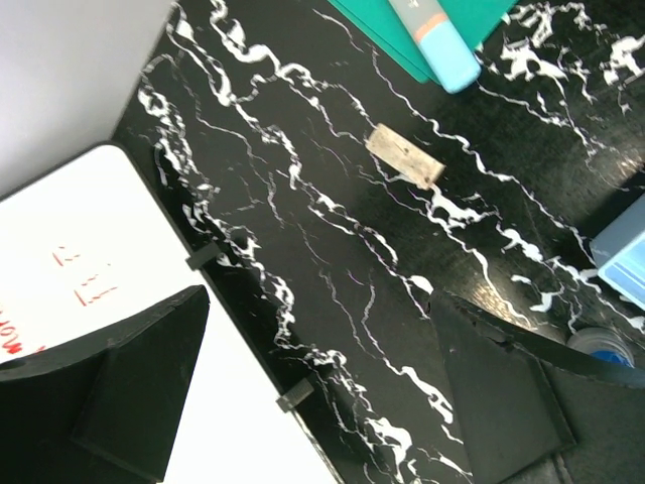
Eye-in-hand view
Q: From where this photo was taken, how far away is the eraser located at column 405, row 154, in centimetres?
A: 27.2 cm.
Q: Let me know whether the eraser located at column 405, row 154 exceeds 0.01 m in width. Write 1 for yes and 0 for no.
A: 1
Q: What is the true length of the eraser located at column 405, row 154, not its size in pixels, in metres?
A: 0.056 m.
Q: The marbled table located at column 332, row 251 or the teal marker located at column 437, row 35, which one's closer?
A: The teal marker.
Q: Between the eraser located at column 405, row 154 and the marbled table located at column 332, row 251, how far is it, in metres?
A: 0.098 m.
